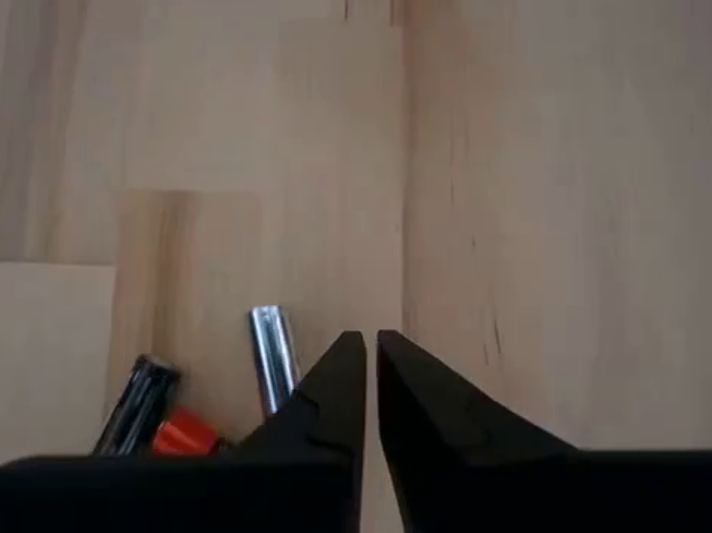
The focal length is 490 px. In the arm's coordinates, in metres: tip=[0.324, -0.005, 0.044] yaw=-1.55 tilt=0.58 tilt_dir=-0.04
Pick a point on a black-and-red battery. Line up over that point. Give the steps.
Black-and-red battery: pixel (152, 427)
Going straight down, the gripper lands at: (356, 360)
Offset right in the picture ≈ -0.060 m
Offset up in the picture ≈ -0.020 m
Picture right, in the arm's axes = (cos(yaw), sin(yaw)) = (cos(-1.55), sin(-1.55)) = (0.021, -1.000)
Picture up, in the arm's axes = (-sin(yaw), cos(yaw)) = (1.000, 0.021)
Move = offset right × picture right + offset up × picture up = -0.060 × (0.021, -1.000) + (-0.020) × (1.000, 0.021) = (-0.021, 0.060) m
Goal = tip + move = (0.324, -0.005) + (-0.021, 0.060) = (0.303, 0.055) m
Length of the move = √((-0.021)² + 0.060²) = 0.064 m
Lined up before the move (within 0.02 m)? 0.064 ≥ 0.02, so no
